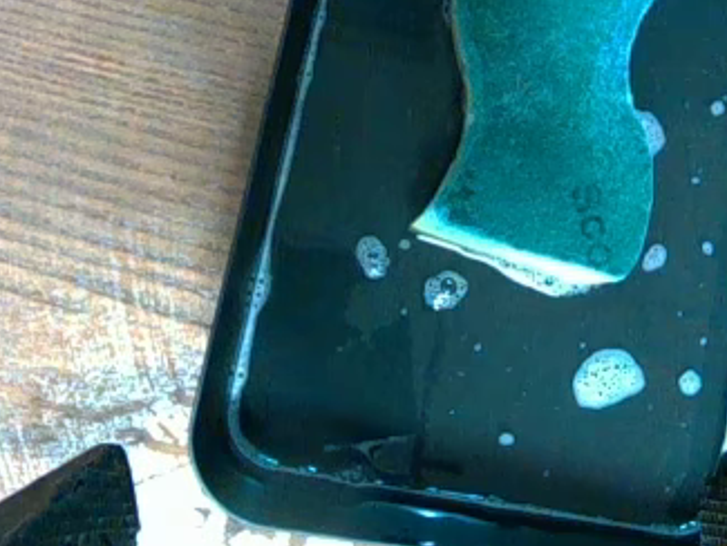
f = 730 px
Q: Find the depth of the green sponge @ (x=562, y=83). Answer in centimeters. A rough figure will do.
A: around 22 cm
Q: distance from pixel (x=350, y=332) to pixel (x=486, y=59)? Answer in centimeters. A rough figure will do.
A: around 10 cm
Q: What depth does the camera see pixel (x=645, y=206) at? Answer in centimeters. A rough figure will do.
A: around 22 cm
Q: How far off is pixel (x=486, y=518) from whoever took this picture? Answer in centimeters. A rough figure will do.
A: around 23 cm
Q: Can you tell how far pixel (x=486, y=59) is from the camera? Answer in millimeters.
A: around 223 mm
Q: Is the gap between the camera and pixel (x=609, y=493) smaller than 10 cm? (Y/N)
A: N
